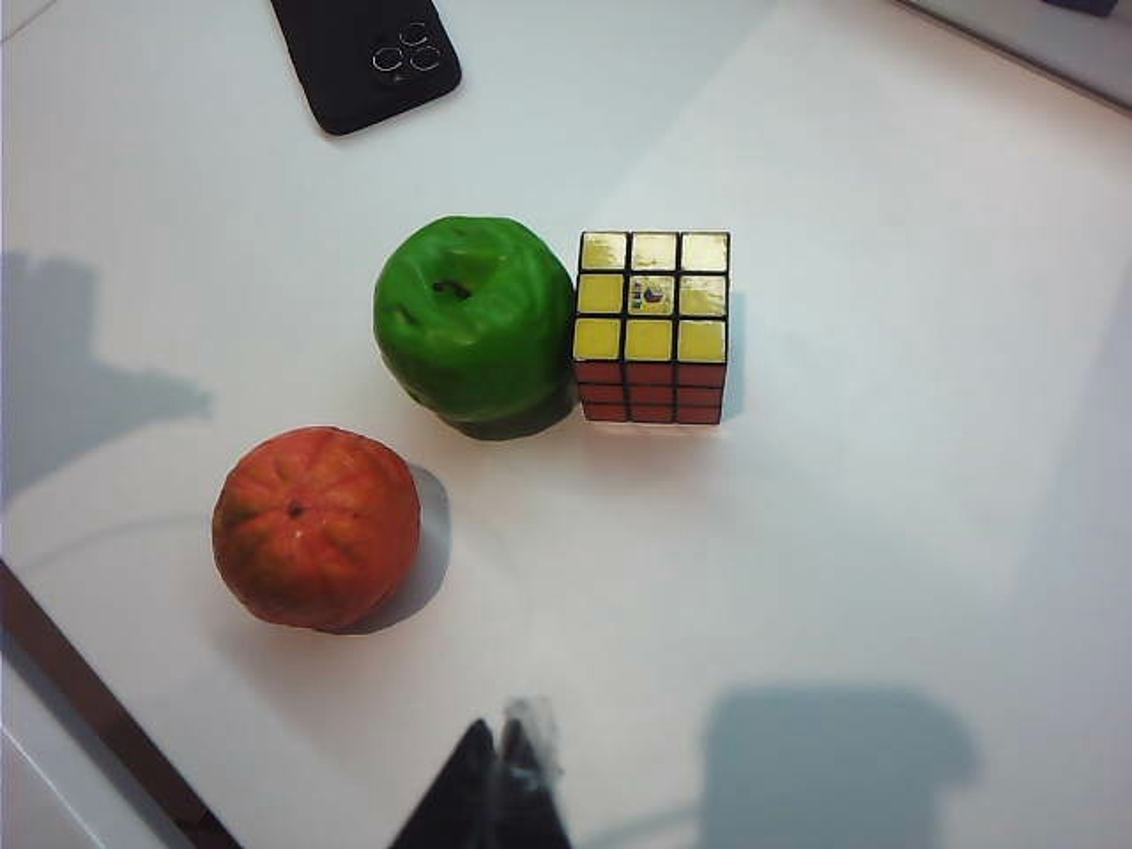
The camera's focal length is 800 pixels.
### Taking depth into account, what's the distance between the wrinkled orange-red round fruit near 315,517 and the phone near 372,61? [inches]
Around 10.6 inches.

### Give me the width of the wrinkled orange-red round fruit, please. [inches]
About 2.7 inches across.

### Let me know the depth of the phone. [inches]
16.6 inches, roughly.

